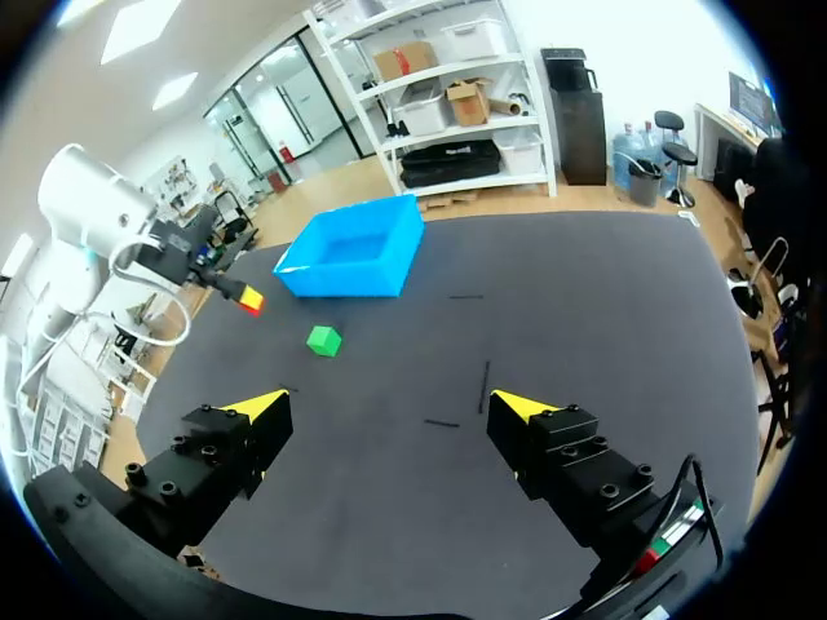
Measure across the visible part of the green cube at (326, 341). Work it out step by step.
True size ~ 4.5 cm
Edge pixels: (310, 333), (339, 348)
Size in pixels = sqrt((339 - 310)**2 + (348 - 333)**2) = 33 px
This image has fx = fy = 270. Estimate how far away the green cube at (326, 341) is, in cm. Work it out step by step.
Depth = focal length * true size / size in pixels = 270 * 4.5 / 33 = 36.8 cm
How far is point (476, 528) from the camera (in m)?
0.17
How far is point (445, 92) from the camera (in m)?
1.29
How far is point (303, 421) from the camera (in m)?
0.31
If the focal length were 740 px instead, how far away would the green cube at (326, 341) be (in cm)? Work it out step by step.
Depth = focal length * true size / size in pixels = 740 * 4.5 / 33 = 100.9 cm
